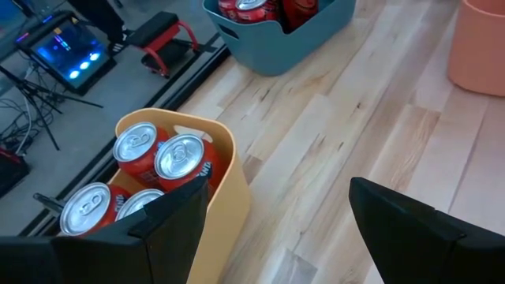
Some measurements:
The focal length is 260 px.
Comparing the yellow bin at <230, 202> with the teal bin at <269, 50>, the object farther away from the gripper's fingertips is the teal bin.
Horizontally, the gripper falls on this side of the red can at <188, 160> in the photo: right
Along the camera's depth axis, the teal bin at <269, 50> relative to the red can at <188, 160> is farther.
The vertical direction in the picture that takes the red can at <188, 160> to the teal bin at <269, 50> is up.
